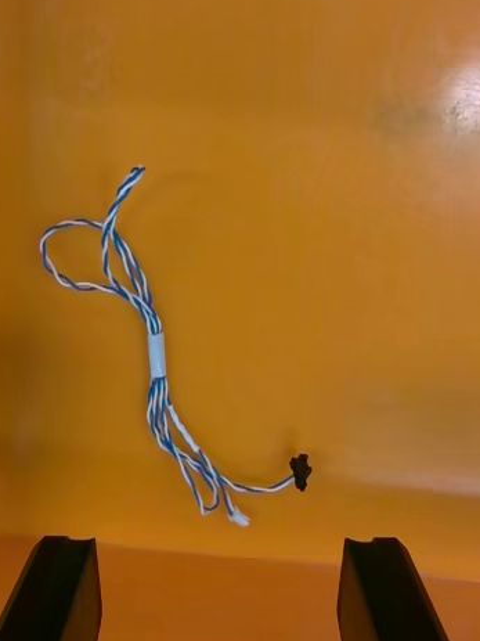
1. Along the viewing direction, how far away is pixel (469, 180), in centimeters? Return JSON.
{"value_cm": 20.5}
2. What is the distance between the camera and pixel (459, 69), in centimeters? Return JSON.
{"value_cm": 19.1}
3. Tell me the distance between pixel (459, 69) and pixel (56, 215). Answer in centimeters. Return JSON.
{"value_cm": 15.7}
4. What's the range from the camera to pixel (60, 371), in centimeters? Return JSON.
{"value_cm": 22.5}
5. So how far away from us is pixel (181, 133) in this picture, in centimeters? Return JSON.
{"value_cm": 19.5}
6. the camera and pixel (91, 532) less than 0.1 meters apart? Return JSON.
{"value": false}
